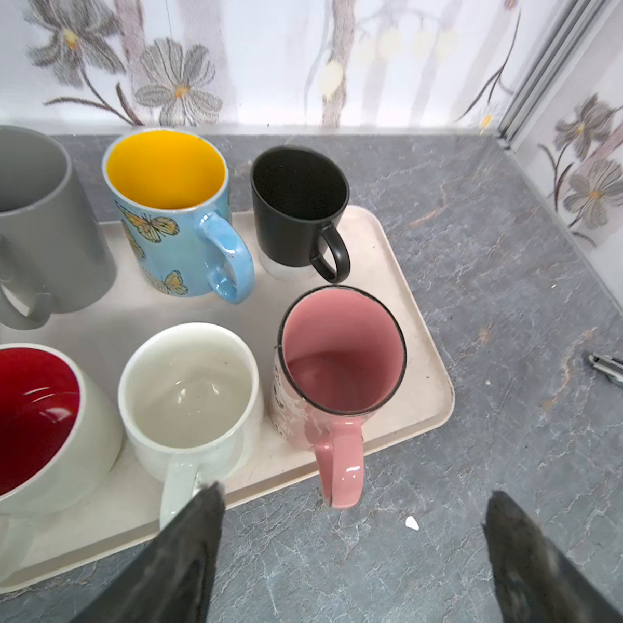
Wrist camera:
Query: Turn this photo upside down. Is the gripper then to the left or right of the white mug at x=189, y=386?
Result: Left.
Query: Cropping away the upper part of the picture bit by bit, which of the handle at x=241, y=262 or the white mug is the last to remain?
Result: The white mug.
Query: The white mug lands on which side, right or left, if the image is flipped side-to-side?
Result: Right.
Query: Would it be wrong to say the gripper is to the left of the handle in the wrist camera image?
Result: Yes.
